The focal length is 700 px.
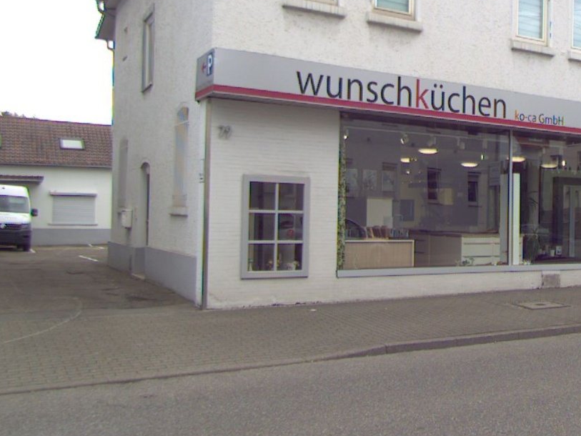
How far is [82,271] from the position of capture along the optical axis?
614 inches

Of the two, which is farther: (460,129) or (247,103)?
(460,129)

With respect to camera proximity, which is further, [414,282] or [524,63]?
[524,63]

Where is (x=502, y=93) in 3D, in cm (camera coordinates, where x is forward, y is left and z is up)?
(1191, -371, 211)

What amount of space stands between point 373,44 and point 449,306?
4356mm

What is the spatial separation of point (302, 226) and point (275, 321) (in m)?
2.08

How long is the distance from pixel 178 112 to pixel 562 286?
291 inches

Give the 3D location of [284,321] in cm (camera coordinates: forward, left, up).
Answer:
(941, 5, -130)

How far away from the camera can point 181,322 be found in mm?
9370

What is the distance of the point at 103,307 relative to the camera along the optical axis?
10294 mm

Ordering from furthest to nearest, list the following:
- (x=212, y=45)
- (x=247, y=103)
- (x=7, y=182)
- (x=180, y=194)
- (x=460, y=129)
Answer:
(x=7, y=182)
(x=460, y=129)
(x=180, y=194)
(x=247, y=103)
(x=212, y=45)

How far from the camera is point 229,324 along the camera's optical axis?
9372 millimetres

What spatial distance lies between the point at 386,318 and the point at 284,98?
3.67 metres

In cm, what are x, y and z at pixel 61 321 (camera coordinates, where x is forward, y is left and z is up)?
(932, 273, -122)

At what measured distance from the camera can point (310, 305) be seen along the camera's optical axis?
10.5m

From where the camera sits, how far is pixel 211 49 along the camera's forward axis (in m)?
10.0

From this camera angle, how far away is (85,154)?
37776 mm

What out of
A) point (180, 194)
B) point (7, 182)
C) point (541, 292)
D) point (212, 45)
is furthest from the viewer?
point (7, 182)

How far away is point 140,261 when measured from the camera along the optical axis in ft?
50.7

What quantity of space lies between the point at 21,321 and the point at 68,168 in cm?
2932

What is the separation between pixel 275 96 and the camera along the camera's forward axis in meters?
10.8

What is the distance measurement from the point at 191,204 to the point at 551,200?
32.3 ft

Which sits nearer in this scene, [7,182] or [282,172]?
[282,172]
